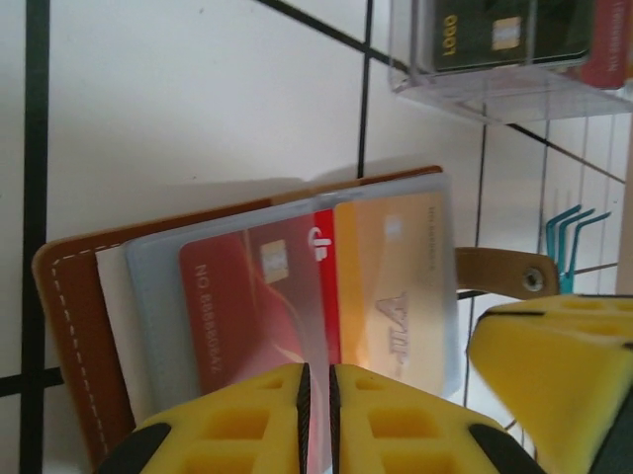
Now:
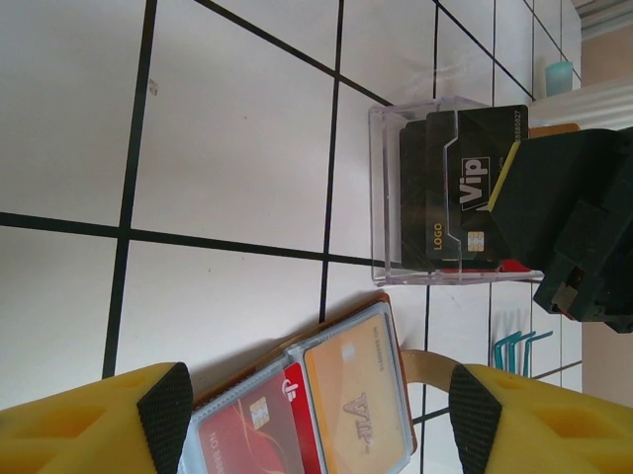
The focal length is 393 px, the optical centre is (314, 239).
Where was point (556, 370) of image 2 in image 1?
[596, 268]
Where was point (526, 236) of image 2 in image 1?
moved
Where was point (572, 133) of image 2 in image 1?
moved
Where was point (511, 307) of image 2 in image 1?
[563, 188]
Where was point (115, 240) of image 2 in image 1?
out of view
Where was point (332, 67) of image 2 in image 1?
out of view
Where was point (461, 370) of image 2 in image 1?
on the gripper
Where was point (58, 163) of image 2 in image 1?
out of view
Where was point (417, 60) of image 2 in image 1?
out of view
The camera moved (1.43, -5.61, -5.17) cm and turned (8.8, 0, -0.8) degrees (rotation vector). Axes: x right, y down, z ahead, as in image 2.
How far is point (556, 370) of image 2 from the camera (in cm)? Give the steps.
Same point in image 1: (596, 268)
Lens distortion: small
Corrected for the turn = (596, 268) rotated by (-8.8, 0, 0.8) degrees = (602, 334)
Shift in x = 602 − 556 = 46 px
Pixels from centre = 602 − 314 = 288 px
Depth = (focal length × move right − pixels from centre × move ahead) ÷ shift = (393 × 1.43 − 288 × (-5.17)) ÷ 46 = (561.99 − (-1488.96)) ÷ 46 = 2050.95 ÷ 46 = 44.6 cm
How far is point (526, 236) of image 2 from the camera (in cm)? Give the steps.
Same point in image 1: it moved, so can't triangulate
Depth ≈ 16.2 cm
